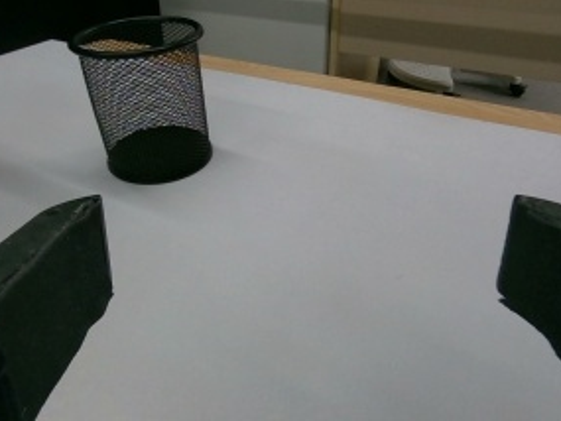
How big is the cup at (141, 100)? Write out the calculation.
True span ≈ 12.8 cm
Opposite edges: (134, 17), (148, 184)
Span in the image = √((148 - 134)² + (184 - 17)²) = 168 px
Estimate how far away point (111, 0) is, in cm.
143.9
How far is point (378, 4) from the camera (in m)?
1.380
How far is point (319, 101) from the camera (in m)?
0.430
